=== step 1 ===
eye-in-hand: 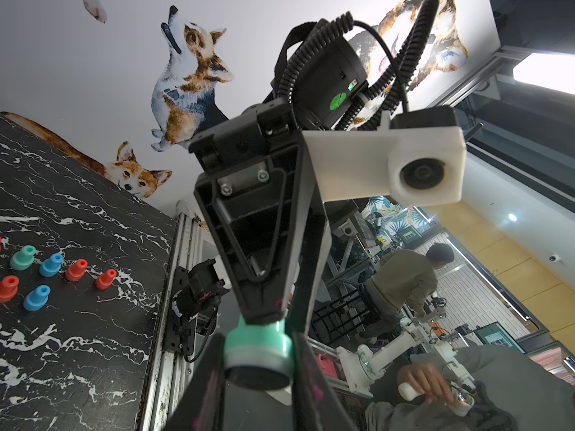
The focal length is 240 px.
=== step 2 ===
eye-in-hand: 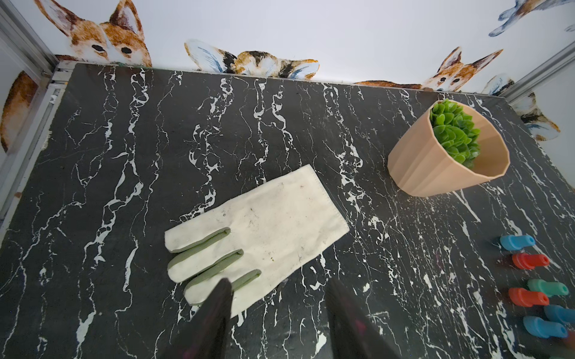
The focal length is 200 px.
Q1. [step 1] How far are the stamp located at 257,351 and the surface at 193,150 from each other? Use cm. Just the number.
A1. 11.1

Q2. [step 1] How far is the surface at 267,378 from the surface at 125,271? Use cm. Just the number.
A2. 54.1

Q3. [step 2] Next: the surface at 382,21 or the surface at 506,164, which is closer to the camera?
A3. surface at 506,164

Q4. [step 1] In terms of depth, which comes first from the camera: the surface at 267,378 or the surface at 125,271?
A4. surface at 267,378

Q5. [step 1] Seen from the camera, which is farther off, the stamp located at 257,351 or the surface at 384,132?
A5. surface at 384,132

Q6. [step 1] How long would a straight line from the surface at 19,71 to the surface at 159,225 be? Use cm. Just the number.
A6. 43.4

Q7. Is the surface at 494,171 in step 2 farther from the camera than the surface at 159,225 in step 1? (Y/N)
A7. N

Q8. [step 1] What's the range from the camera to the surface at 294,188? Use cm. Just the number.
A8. 11.9

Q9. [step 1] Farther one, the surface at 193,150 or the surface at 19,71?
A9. surface at 19,71

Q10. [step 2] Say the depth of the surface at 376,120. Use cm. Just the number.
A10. 46.6

